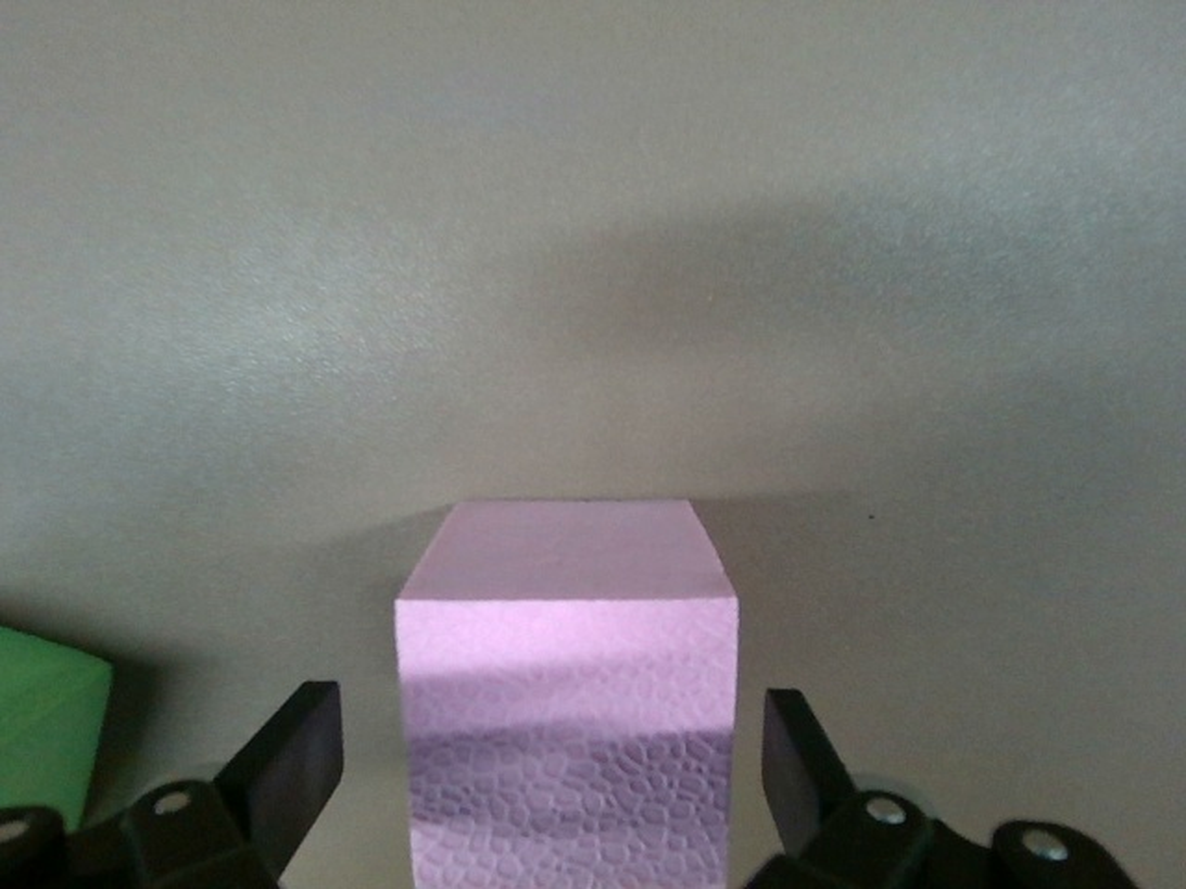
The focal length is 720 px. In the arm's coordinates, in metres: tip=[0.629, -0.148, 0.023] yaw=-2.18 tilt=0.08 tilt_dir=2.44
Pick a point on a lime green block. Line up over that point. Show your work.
Lime green block: pixel (47, 712)
Spot straight below the gripper: (553, 723)
Offset right in the picture: about -0.121 m
Offset up in the picture: about 0.002 m
Picture right, in the arm's axes = (cos(yaw), sin(yaw)) = (cos(-2.18), sin(-2.18)) = (-0.572, -0.820)
Picture up, in the arm's axes = (-sin(yaw), cos(yaw)) = (0.820, -0.572)
Move = offset right * picture right + offset up * picture up = -0.121 * (-0.572, -0.820) + 0.002 * (0.820, -0.572) = (0.071, 0.098) m
New position = tip + move = (0.629, -0.148) + (0.071, 0.098) = (0.700, -0.050) m
Distance to move = sqrt(0.071^2 + 0.098^2) = 0.121 m
Lined up already (within 0.02 m)? 0.121 >= 0.02, so no
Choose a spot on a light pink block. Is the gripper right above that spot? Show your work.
Light pink block: pixel (564, 686)
Spot straight below the gripper: (553, 723)
Offset right in the picture: about 0.005 m
Offset up in the picture: about 0.028 m
Picture right, in the arm's axes = (cos(yaw), sin(yaw)) = (cos(-2.18), sin(-2.18)) = (-0.572, -0.820)
Picture up, in the arm's axes = (-sin(yaw), cos(yaw)) = (0.820, -0.572)
Move = offset right * picture right + offset up * picture up = 0.005 * (-0.572, -0.820) + 0.028 * (0.820, -0.572) = (0.020, -0.020) m
New position = tip + move = (0.629, -0.148) + (0.020, -0.020) = (0.649, -0.168) m
Distance to move = sqrt(0.020^2 + (-0.020)^2) = 0.028 m
Lined up (within 0.02 m)? 0.028 >= 0.02, so no
